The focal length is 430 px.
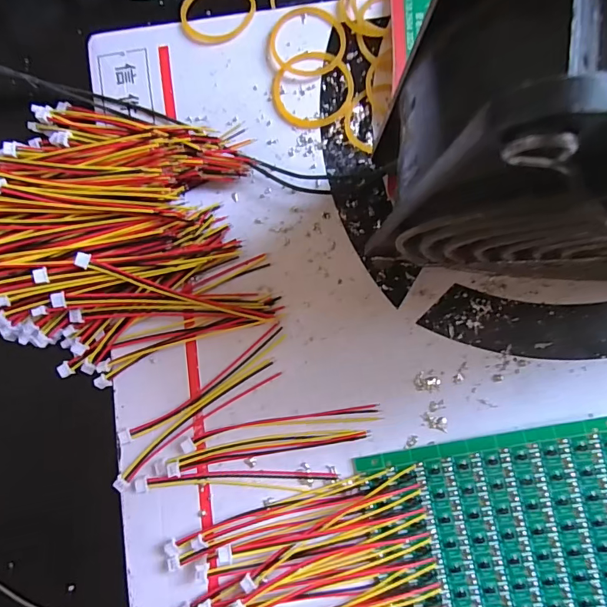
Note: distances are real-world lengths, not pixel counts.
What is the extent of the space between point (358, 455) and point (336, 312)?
0.172ft

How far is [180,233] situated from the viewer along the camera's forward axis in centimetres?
15.9

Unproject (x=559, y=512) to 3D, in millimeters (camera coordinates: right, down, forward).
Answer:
(88, 72, 152)

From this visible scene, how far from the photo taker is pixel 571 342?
0.530 feet

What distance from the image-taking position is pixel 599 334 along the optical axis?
0.162 m

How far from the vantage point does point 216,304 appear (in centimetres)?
15.7

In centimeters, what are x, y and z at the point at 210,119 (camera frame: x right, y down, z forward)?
(-3.7, -7.3, 16.9)

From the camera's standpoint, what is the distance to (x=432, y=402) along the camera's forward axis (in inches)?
6.26

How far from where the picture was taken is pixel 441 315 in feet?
0.532

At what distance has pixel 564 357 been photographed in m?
0.161

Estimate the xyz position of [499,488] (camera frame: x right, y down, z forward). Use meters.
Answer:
(0.069, 0.065, 0.153)

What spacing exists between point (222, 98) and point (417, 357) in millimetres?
126

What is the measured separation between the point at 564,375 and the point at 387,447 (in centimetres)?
7.1

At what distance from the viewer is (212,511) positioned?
15.6cm

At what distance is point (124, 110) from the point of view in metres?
0.170

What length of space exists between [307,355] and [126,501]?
85 millimetres

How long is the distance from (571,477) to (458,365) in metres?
0.053

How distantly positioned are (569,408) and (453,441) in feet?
0.147
